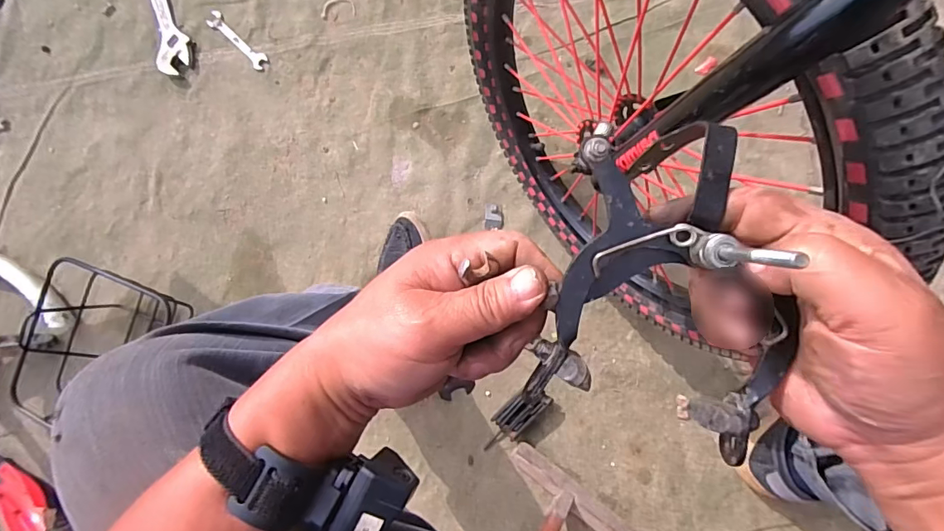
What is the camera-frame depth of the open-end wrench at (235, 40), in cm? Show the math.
Edge pixels: (210, 12), (268, 66)
Physical size across the line of sight ~ 13.8 cm
Size in pixels = sqrt((268 - 210)**2 + (66 - 12)**2) = 79 px
Focal length ~ 480 px
Distance from the camera = focal length * physical size / size in pixels = 480 * 13.8 / 79 = 83.8 cm
